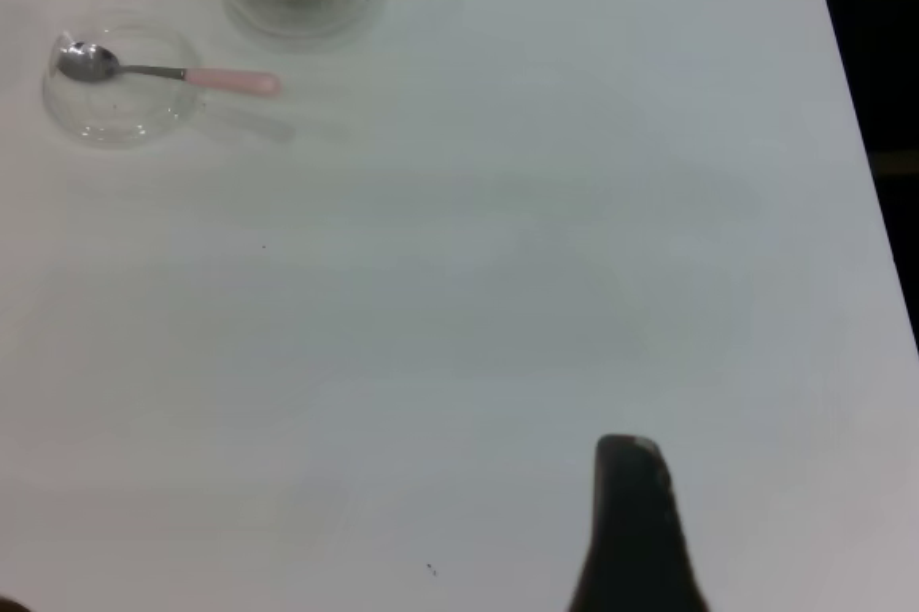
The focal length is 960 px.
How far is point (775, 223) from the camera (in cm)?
53.3
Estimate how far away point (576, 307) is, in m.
0.505
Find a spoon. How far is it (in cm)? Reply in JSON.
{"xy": [86, 62], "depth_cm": 56.7}
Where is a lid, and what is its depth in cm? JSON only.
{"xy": [129, 107], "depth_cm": 55.4}
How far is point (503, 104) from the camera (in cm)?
56.6
